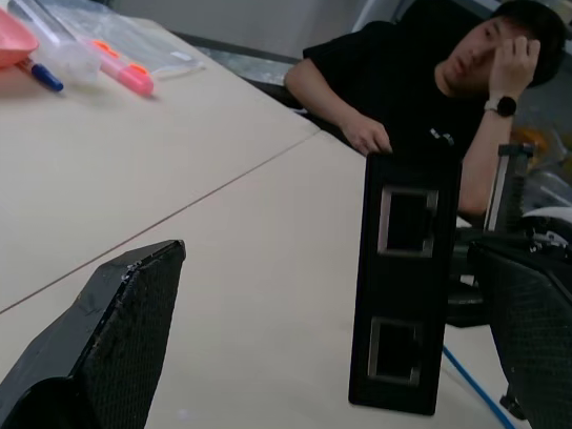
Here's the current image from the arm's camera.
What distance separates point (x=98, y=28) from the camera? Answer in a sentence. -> Along the camera's viewing axis, point (x=98, y=28) is 57.8 centimetres out.
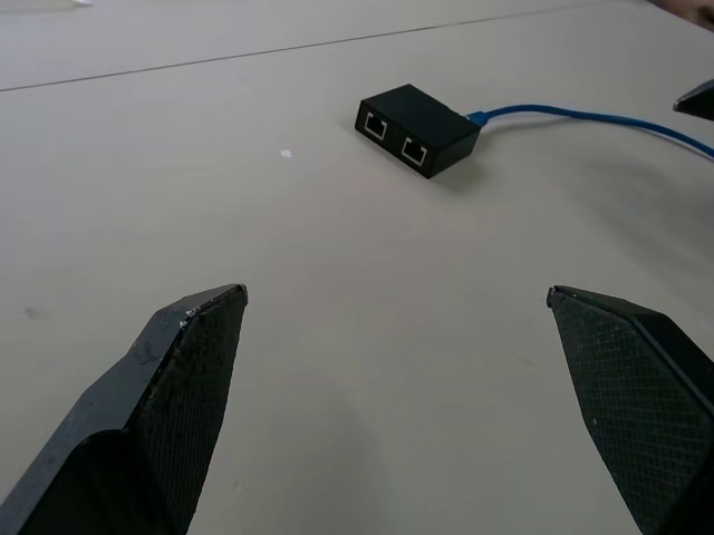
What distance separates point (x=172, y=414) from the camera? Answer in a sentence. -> Along the camera's viewing axis, point (x=172, y=414) is 6.4 centimetres out.
